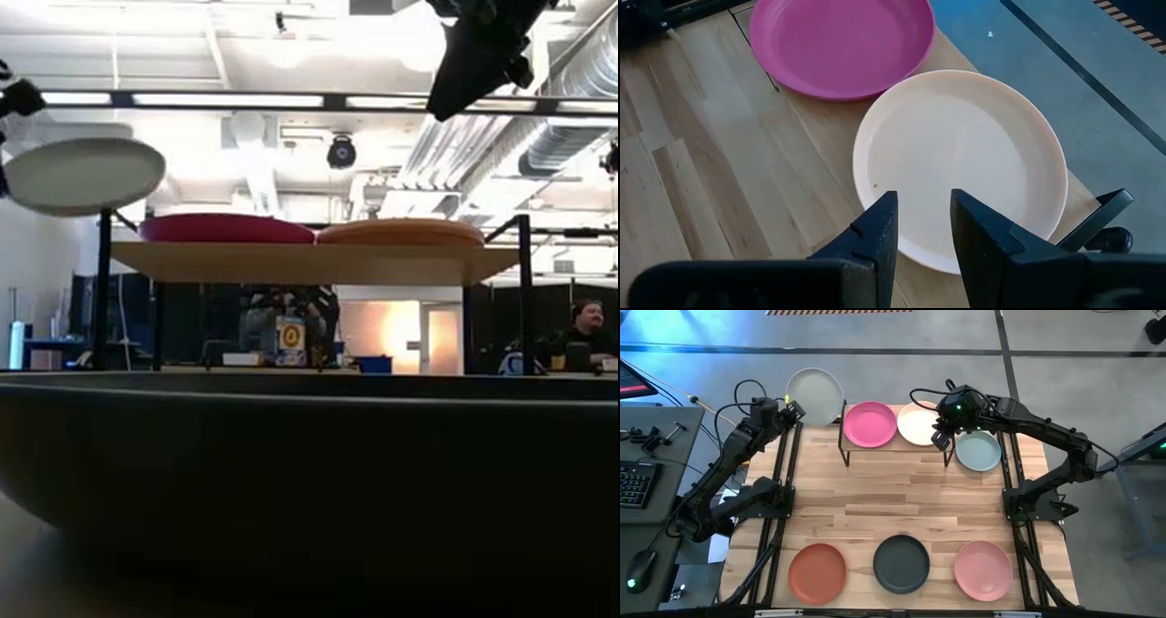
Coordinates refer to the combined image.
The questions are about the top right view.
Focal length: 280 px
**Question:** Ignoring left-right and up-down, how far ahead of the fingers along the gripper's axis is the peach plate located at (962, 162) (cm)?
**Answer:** 15.2cm along the approach axis.

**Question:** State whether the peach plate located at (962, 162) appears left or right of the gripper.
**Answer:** Right, that's it.

